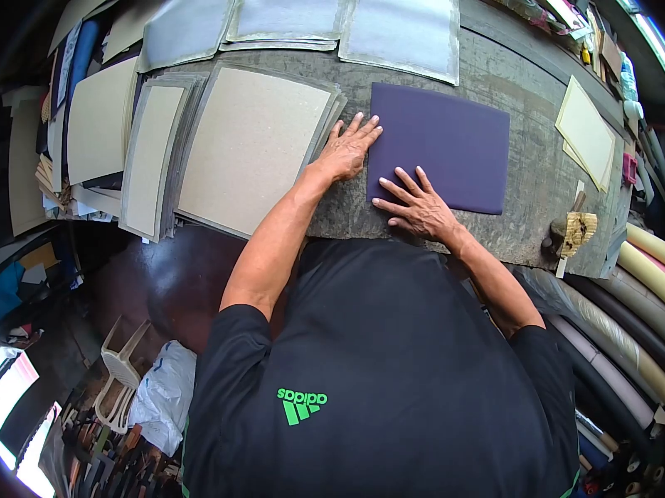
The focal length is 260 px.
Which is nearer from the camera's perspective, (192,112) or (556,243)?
(192,112)

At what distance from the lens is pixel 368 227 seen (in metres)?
0.531

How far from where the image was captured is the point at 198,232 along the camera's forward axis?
140.5 cm

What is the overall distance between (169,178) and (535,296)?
1800 millimetres

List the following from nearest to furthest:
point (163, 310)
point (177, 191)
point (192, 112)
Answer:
point (192, 112)
point (177, 191)
point (163, 310)

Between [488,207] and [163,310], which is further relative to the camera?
[163,310]

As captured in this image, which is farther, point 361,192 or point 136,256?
point 136,256

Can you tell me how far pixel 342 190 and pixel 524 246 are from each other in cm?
49.7

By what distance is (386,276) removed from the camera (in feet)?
0.973

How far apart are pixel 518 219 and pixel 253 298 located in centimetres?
61.4

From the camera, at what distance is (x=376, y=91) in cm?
43.8

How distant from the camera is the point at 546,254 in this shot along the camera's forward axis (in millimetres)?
528

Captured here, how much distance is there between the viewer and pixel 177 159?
0.433 metres

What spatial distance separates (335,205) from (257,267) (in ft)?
0.824

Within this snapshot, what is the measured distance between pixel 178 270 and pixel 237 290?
1.442m

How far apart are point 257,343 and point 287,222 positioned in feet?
0.556

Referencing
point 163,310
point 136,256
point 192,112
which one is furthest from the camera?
point 163,310

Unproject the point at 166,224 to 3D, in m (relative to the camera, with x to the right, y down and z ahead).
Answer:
(-0.362, -0.057, 0.468)

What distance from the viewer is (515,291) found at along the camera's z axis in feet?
1.055

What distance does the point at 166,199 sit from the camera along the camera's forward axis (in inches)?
17.52

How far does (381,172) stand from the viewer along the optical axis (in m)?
0.487

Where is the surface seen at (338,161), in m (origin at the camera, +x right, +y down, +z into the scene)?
(0.009, -0.139, 0.391)

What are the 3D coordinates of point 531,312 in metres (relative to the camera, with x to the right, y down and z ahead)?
(0.299, 0.092, 0.289)
